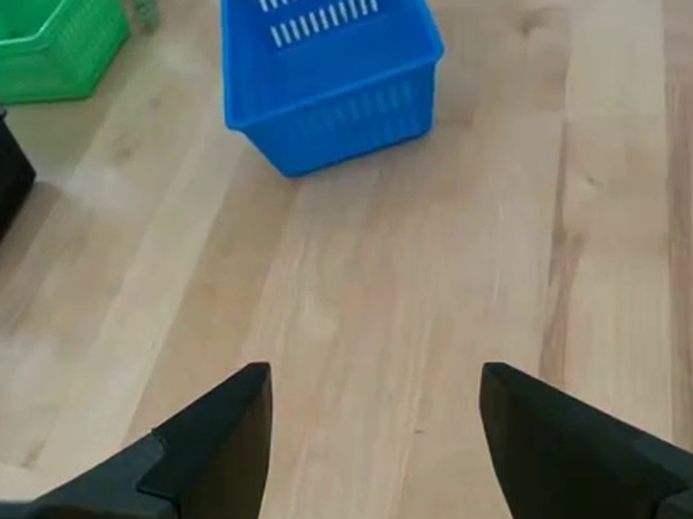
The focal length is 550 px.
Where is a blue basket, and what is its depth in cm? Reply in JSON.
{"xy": [332, 48], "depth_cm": 37.9}
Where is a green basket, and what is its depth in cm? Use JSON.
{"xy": [22, 43], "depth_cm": 39.4}
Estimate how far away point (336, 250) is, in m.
0.290
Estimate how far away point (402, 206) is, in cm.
29.2
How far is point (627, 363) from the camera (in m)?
0.217
